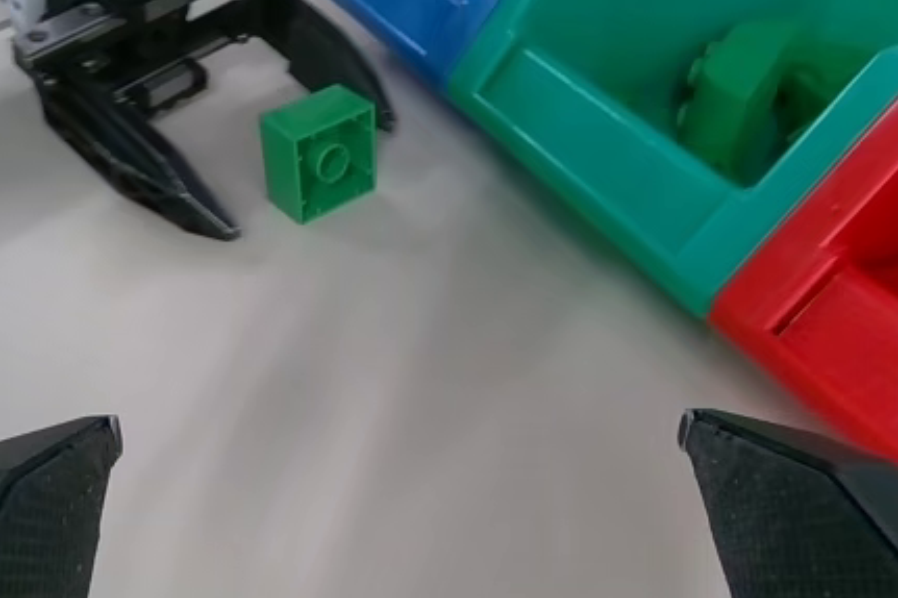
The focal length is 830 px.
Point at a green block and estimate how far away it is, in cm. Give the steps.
Position in the image: (319, 140)
Endpoints: (267, 175), (374, 132)
Span in pixels = sqrt((374 - 267)^2 + (175 - 132)^2) = 115 px
Actual span: about 3.7 cm
Distance from the camera = focal length * actual span / span in pixels = 830 * 3.7 / 115 = 26.7 cm
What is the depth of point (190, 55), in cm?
30.1
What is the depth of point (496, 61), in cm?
25.2
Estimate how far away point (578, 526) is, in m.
0.196
